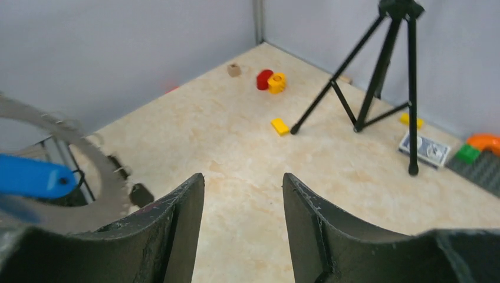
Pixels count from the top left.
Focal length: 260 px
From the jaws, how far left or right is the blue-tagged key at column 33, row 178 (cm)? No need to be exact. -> 12cm left
